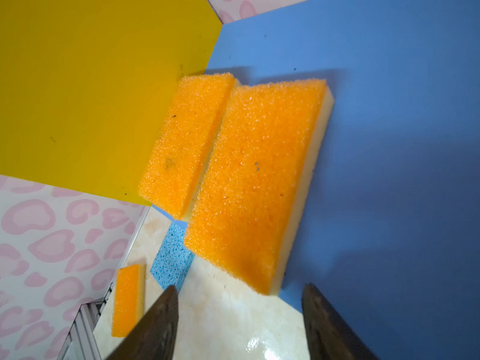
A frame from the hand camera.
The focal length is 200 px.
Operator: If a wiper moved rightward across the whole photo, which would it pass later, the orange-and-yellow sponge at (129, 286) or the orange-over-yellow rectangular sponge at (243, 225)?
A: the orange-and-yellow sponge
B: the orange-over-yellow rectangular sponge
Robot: B
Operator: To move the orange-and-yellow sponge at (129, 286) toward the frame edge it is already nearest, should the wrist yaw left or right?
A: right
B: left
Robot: A
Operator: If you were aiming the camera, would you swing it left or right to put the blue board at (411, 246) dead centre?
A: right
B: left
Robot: A
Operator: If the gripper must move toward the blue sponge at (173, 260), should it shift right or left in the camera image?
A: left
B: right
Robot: A
